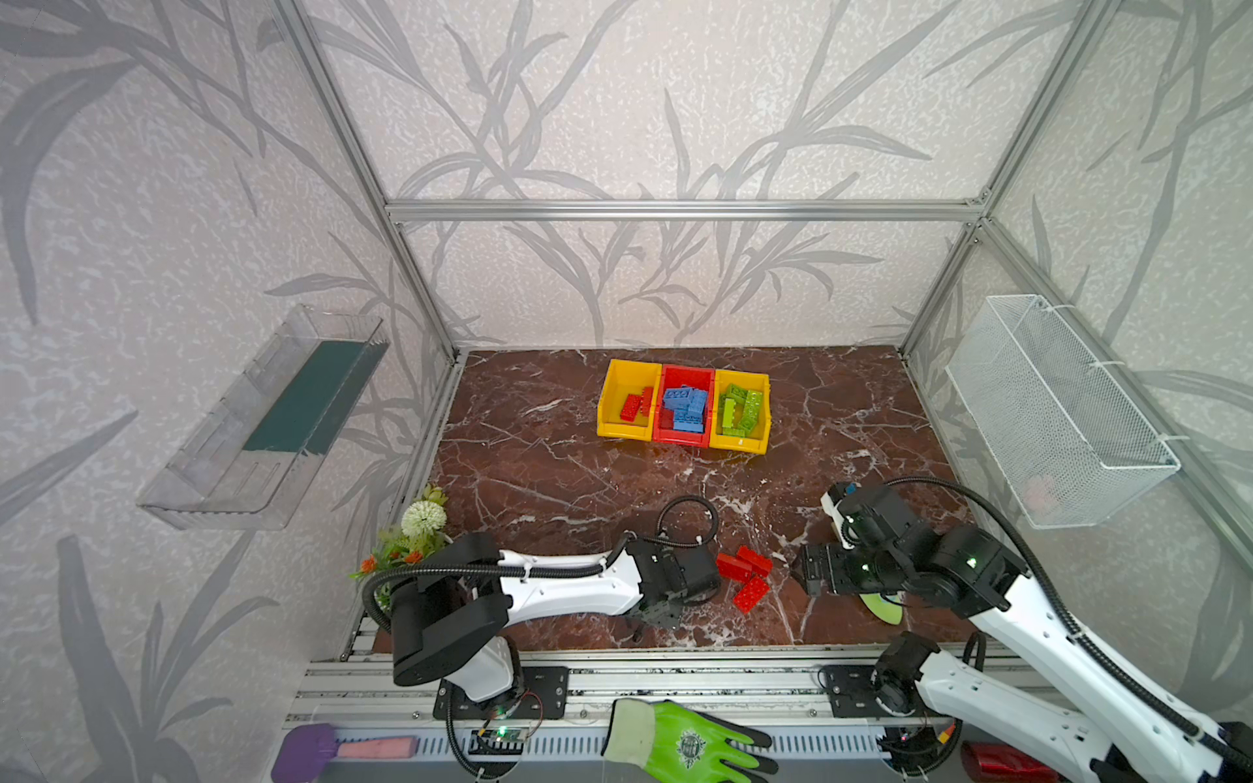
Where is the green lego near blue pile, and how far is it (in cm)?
(752, 404), 109.0 cm
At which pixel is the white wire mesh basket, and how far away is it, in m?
(1065, 442), 0.650 m
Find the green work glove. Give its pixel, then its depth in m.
(665, 740), 0.702 m
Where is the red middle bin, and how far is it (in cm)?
(675, 375), 107.6 cm
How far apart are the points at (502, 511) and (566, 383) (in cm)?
34.8
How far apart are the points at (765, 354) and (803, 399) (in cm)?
16.3
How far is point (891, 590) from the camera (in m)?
0.574
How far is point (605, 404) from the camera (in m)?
1.046
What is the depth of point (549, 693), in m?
0.744
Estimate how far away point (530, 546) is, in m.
0.910
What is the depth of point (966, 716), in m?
0.584
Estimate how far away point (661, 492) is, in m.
0.975
